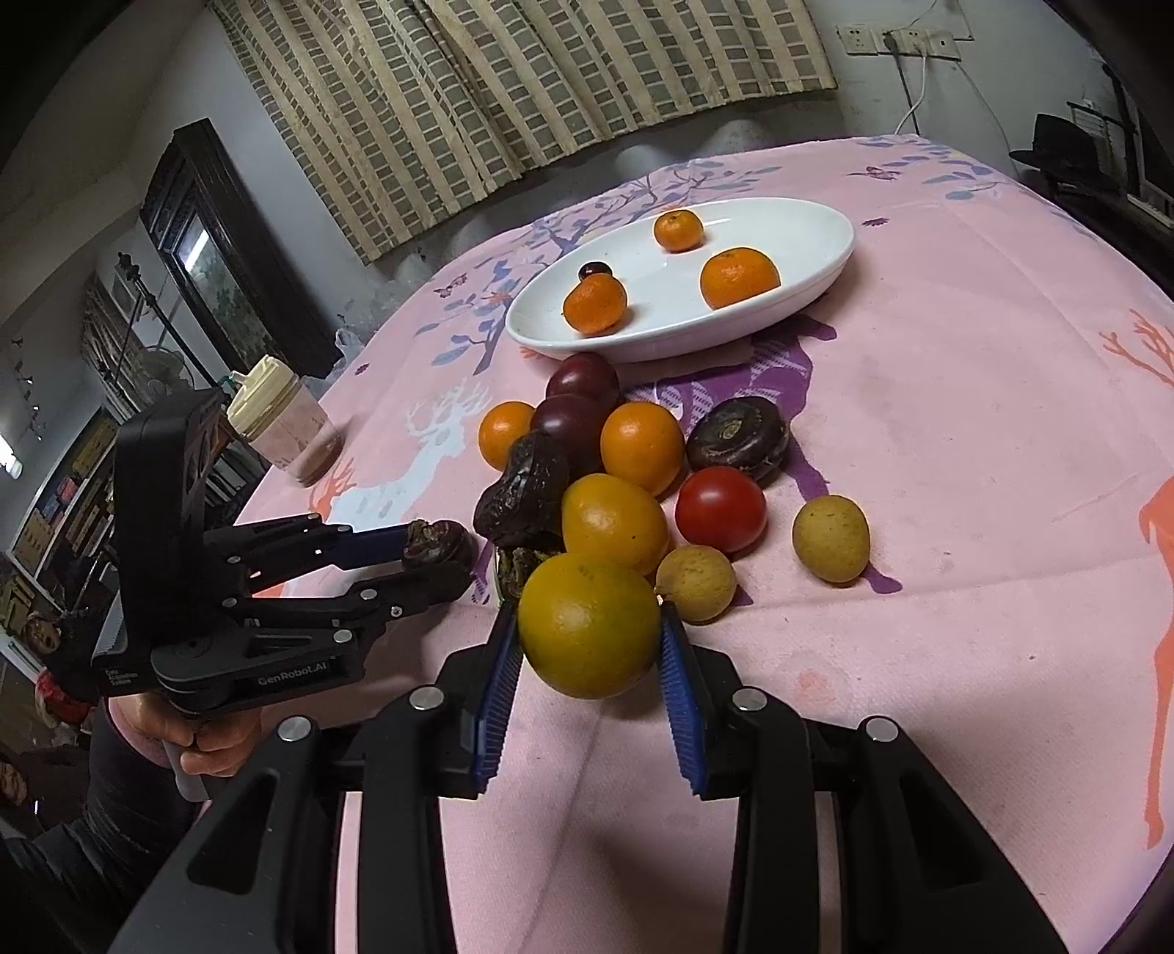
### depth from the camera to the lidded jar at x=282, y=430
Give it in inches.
I'd estimate 13.4 inches.

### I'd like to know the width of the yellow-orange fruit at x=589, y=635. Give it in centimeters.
Somewhere near 3.5 centimeters.

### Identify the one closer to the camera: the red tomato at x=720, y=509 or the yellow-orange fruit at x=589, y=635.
The yellow-orange fruit, I think.

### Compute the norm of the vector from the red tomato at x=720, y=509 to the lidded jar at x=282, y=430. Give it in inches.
They're about 15.1 inches apart.

